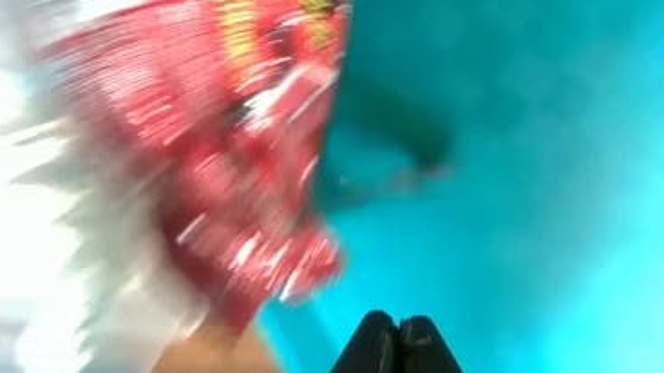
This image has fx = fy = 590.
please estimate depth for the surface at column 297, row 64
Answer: 143 mm
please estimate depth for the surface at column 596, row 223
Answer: 157 mm
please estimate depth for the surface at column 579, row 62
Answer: 132 mm
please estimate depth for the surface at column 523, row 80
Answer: 140 mm
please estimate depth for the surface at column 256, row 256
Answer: 163 mm
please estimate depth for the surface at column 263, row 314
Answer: 214 mm
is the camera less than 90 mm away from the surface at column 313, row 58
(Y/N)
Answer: N
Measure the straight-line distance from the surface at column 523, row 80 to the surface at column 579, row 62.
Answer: 14 mm
